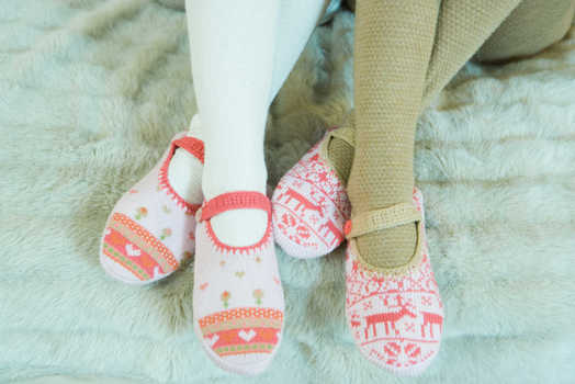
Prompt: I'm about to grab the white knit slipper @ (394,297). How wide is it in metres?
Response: I'd say 0.091 m.

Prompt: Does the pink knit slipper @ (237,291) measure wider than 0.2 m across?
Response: No

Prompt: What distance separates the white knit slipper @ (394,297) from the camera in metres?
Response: Around 0.491 m.

